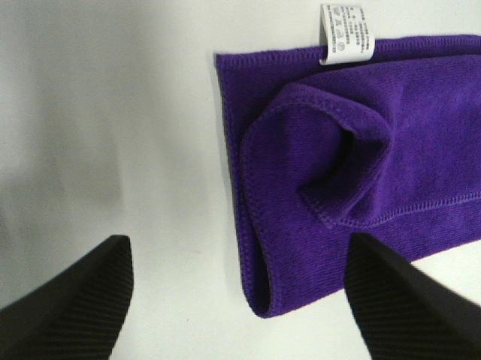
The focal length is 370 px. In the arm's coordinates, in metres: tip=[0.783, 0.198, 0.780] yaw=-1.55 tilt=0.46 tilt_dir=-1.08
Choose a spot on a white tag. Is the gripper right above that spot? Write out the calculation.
White tag: at (349, 37)
Going straight down, the gripper lands at: (193, 219)
Error right in the picture ≈ 0.076 m
Error up in the picture ≈ 0.083 m
Picture right, in the arm's axes = (cos(yaw), sin(yaw)) = (cos(-1.55), sin(-1.55)) = (0.021, -1.000)
Picture up, in the arm's axes = (-sin(yaw), cos(yaw)) = (1.000, 0.021)
Move = error right × picture right + error up × picture up = 0.076 × (0.021, -1.000) + 0.083 × (1.000, 0.021) = (0.085, -0.074) m
Goal = tip + move = (0.783, 0.198) + (0.085, -0.074) = (0.868, 0.124) m
Length of the move = √(0.085² + (-0.074)²) = 0.113 m
Lined up (within 0.02 m)? 0.113 ≥ 0.02, so no
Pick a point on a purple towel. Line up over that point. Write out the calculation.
Purple towel: at (346, 149)
Going straight down, the gripper lands at: (193, 219)
Error right in the picture ≈ 0.078 m
Error up in the picture ≈ 0.029 m
Picture right, in the arm's axes = (cos(yaw), sin(yaw)) = (cos(-1.55), sin(-1.55)) = (0.021, -1.000)
Picture up, in the arm's axes = (-sin(yaw), cos(yaw)) = (1.000, 0.021)
Move = error right × picture right + error up × picture up = 0.078 × (0.021, -1.000) + 0.029 × (1.000, 0.021) = (0.031, -0.077) m
Goal = tip + move = (0.783, 0.198) + (0.031, -0.077) = (0.814, 0.121) m
Length of the move = √(0.031² + (-0.077)²) = 0.083 m
Lined up already (within 0.02 m)? 0.083 ≥ 0.02, so no
